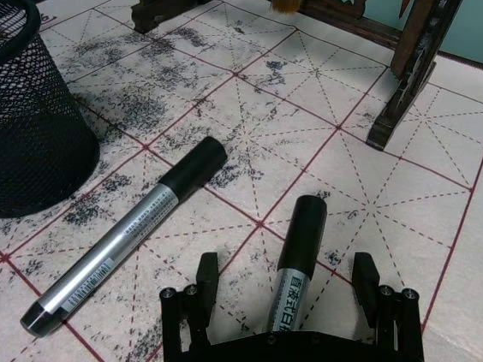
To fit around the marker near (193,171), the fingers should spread 0.7 inches.
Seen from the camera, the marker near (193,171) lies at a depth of 8.1 inches.
